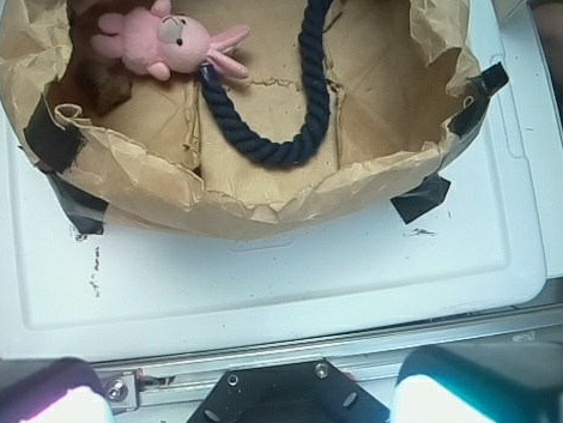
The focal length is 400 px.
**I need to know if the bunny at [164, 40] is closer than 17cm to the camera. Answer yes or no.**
No.

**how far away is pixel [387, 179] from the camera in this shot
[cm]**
17.1cm.

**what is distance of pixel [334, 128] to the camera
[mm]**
305mm.

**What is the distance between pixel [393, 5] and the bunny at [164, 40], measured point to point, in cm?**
17.3cm.

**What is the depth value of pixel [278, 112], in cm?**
30.6cm.

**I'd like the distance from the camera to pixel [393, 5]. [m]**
0.309m.

